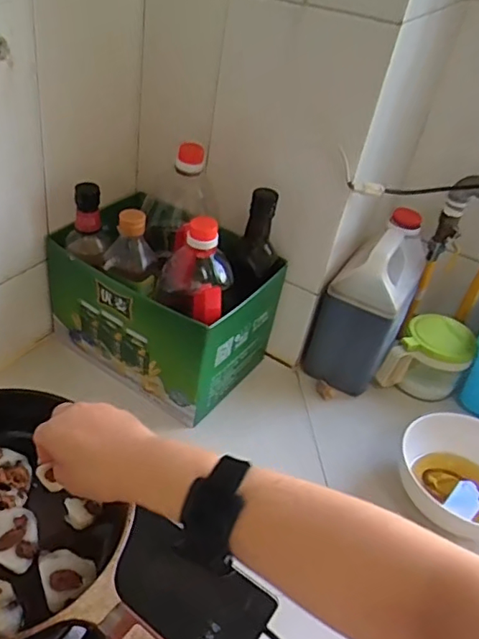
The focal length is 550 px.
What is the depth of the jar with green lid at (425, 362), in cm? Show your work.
Edge pixels: (456, 319), (406, 394)
Real span ≈ 12.4 cm
Apparent span = sqrt((456 - 406)^2 + (394 - 319)^2) = 90 px
Distance from the camera = focal length * real span / apparent span = 550 * 12.4 / 90 = 75.8 cm
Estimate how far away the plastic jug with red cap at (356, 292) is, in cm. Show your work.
Edge pixels: (413, 209), (320, 395)
Real span ≈ 28.6 cm
Apparent span = sqrt((413 - 320)^2 + (395 - 209)^2) = 208 px
Distance from the camera = focal length * real span / apparent span = 550 * 28.6 / 208 = 75.6 cm
